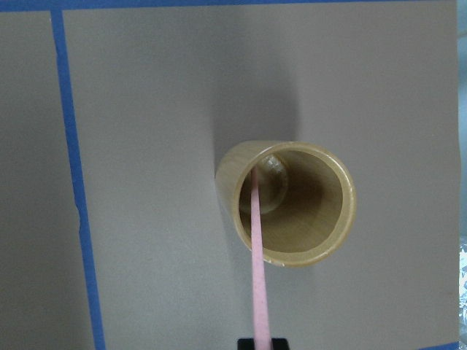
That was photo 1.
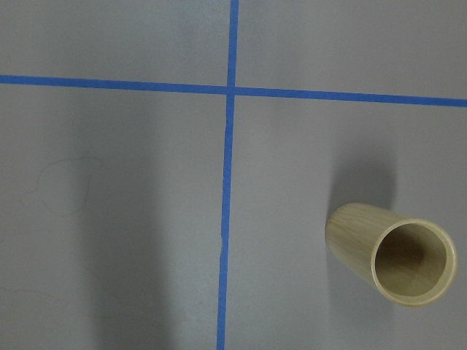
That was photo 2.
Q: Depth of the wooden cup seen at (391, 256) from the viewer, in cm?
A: 39.8 cm.
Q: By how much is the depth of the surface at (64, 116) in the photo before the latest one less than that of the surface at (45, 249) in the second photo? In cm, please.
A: 10.0 cm.
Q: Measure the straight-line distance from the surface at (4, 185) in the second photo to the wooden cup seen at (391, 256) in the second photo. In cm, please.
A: 46.5 cm.
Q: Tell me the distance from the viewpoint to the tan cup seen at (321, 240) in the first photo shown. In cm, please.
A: 22.7 cm.
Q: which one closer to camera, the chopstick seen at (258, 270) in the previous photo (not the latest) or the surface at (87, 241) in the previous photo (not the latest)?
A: The chopstick seen at (258, 270) in the previous photo (not the latest).
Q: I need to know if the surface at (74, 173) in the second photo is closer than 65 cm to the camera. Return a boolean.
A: True
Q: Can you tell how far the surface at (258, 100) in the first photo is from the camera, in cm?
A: 33.0 cm.
